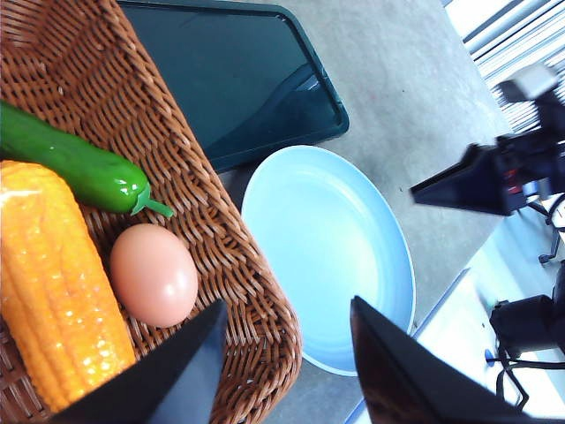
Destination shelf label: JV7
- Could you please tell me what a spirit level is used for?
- A spirit level is used to check whether a surface is perfectly horizontal or vertical.
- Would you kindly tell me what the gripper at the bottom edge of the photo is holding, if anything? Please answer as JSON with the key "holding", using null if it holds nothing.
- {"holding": null}
- I need to know: is the orange corn cob @ (57, 282) nearer the camera than the green pepper @ (75, 162) is? Answer yes or no.
- yes
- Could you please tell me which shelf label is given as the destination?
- The destination shelf label is JV7.
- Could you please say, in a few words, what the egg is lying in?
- In the wicker basket.
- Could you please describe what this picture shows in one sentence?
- A wicker basket holding a corn cob, a long green vegetable and an egg sits beside a light blue plate and a dark rectangular tray on a grey surface, with dark gripper fingers at the bottom edge and another robot gripper at the right.
